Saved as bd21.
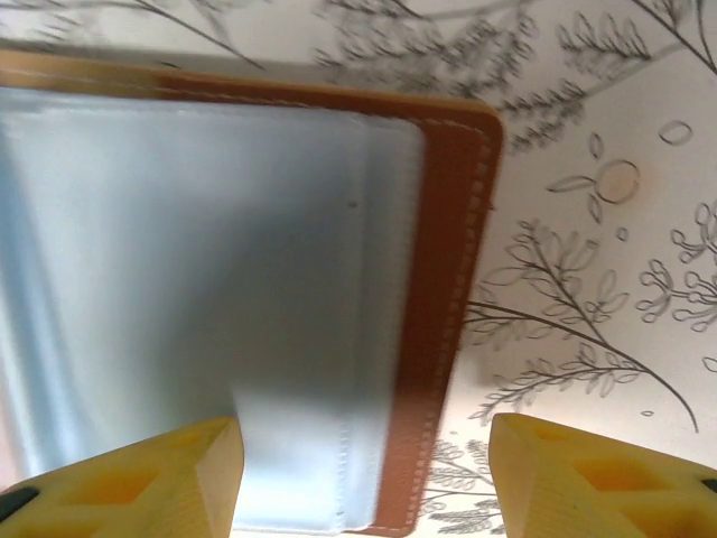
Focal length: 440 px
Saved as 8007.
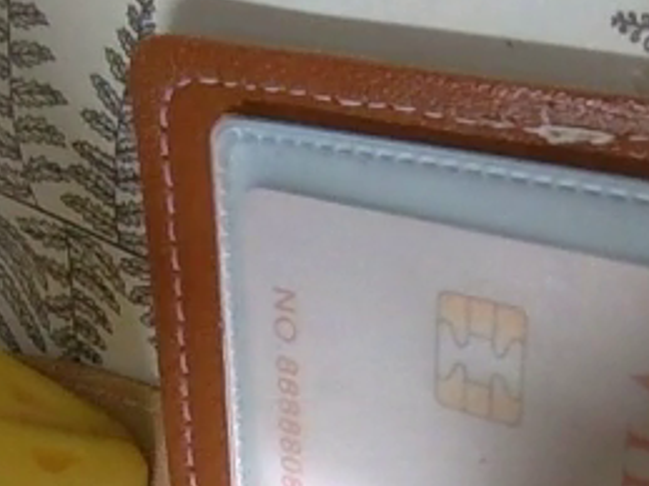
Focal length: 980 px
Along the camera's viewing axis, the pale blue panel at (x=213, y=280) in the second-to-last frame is 83 mm out.
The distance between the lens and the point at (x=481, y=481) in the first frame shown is 118 mm.
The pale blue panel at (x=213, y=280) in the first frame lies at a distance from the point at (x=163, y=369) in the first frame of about 24 mm.
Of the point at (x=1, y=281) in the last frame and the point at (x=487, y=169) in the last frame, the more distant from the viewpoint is the point at (x=1, y=281) in the last frame.
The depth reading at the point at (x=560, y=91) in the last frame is 79 mm.
